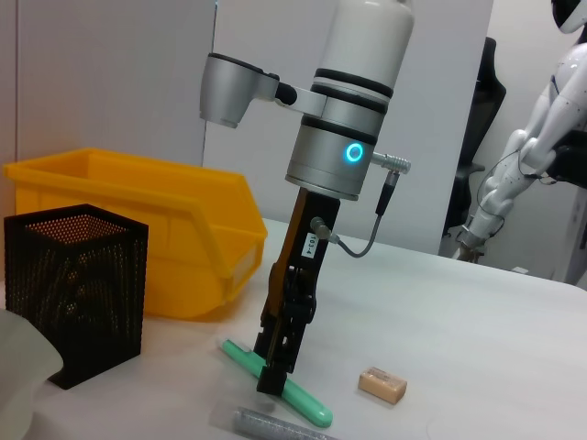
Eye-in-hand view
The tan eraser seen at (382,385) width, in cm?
2.1cm

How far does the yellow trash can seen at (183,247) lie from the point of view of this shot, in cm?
48.9cm

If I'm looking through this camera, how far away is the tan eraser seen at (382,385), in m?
0.434m

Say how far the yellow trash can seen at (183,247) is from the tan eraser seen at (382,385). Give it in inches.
7.9in

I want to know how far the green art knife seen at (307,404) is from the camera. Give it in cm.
40.2cm

